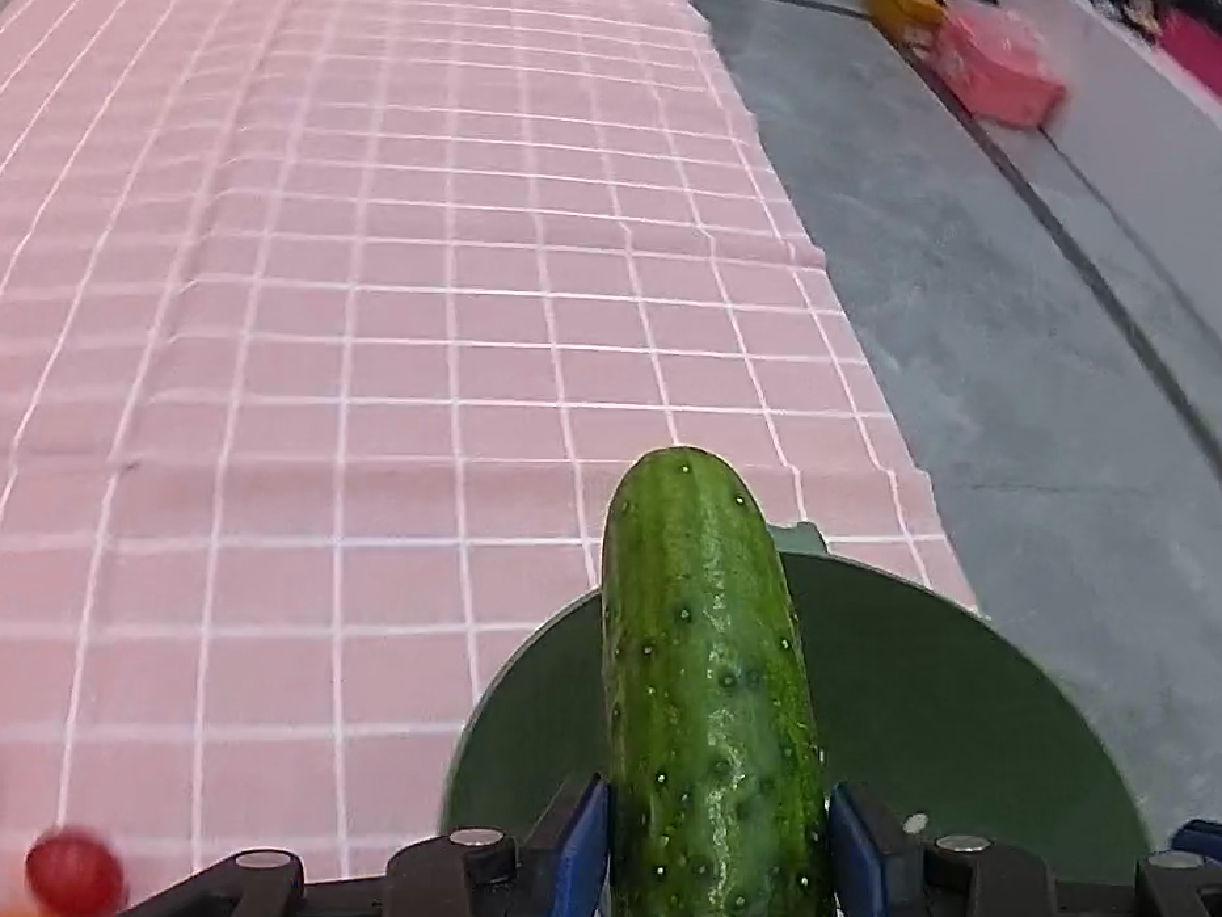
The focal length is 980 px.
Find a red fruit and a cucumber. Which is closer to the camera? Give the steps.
Red fruit: at (72, 874), depth ~ 21.4 cm
Cucumber: at (715, 769), depth ~ 13.6 cm
Comparison: 13.6 < 21.4
Answer: cucumber
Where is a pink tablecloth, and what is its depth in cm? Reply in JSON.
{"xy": [306, 244], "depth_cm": 42.4}
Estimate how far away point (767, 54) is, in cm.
175.4
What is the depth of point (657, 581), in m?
0.156
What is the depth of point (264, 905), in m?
0.084
